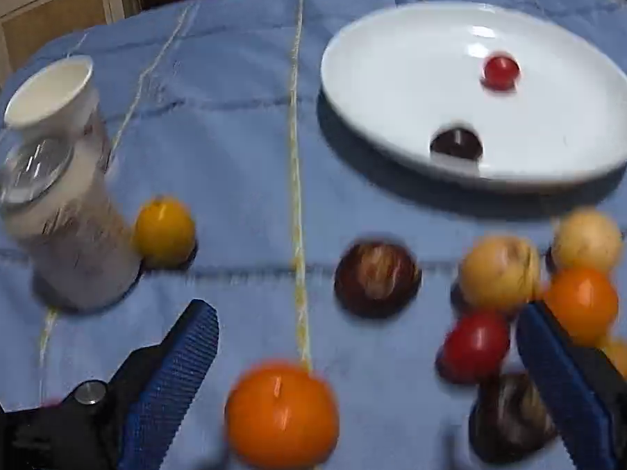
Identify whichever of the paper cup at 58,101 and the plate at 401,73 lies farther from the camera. The plate.
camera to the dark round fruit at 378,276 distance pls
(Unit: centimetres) 20.2 cm.
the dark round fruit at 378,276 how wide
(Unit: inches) 1.6 in.
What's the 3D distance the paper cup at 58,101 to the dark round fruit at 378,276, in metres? 0.240 m.
